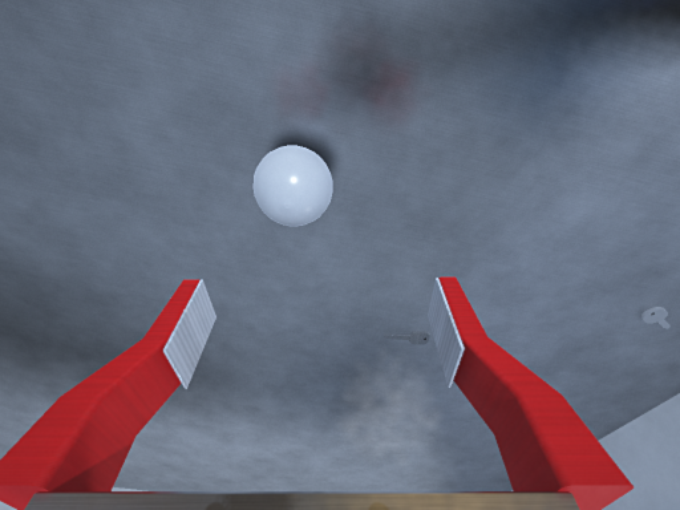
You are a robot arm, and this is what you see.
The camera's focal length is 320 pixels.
Question: hey which is further back, the key at (655, 316) or the surface at (324, 96)
(a) the surface at (324, 96) (b) the key at (655, 316)
Answer: (b) the key at (655, 316)

Question: hey which is further back, the surface at (640, 20) or the surface at (628, 239)
(a) the surface at (628, 239) (b) the surface at (640, 20)
Answer: (a) the surface at (628, 239)

Question: hey which is further back, the surface at (71, 291) or the ball at (292, 185)
(a) the ball at (292, 185) (b) the surface at (71, 291)
Answer: (b) the surface at (71, 291)

Question: hey which is further back, the surface at (458, 142) or the surface at (213, 379)
(a) the surface at (213, 379) (b) the surface at (458, 142)
Answer: (a) the surface at (213, 379)

Question: How much distance lies between the key at (655, 316) and the ball at (292, 185), point to point?
(a) 18.2 cm (b) 39.6 cm
Answer: (b) 39.6 cm

Question: Estimate the camera's range to the surface at (594, 37).
(a) 10.1 cm (b) 19.2 cm
Answer: (b) 19.2 cm

